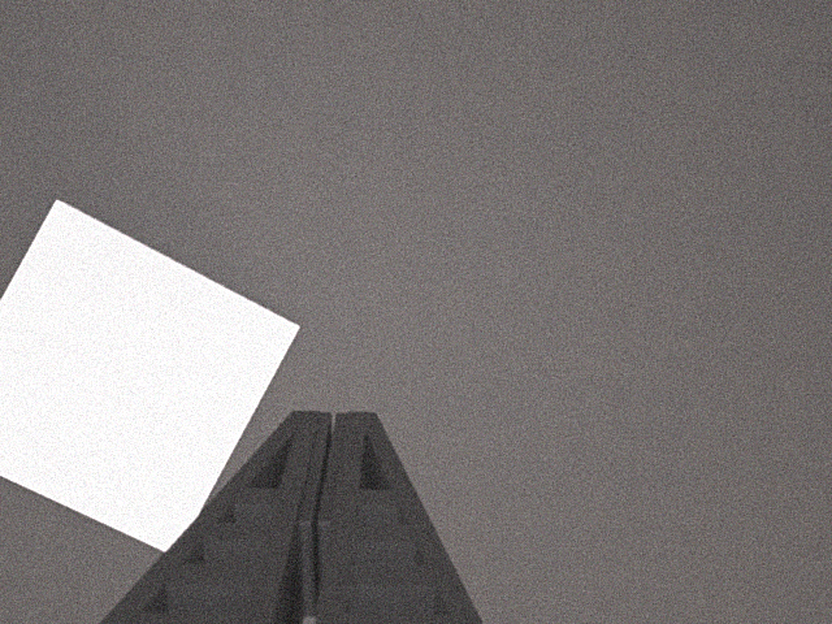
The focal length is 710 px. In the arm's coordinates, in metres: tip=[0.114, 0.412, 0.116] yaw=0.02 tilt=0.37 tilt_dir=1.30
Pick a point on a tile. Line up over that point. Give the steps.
Tile: at (126, 376)
Where the gripper would land: (331, 410)
Offset right in the image ≈ -0.042 m
Offset up in the image ≈ 0.008 m
Image right, in the arm's axes = (cos(yaw), sin(yaw)) = (cos(0.02), sin(0.02)) = (1.000, 0.020)
Image up, in the arm's axes = (-sin(yaw), cos(yaw)) = (-0.020, 1.000)
Move = offset right × image right + offset up × image up = -0.042 × (1.000, 0.020) + 0.008 × (-0.020, 1.000) = (-0.042, 0.007) m
Target = tip + move = (0.114, 0.412) + (-0.042, 0.007) = (0.072, 0.419) m
Distance to move = √((-0.042)² + 0.007²) = 0.043 m
Lined up before the move (within 0.02 m)? 0.043 ≥ 0.02, so no
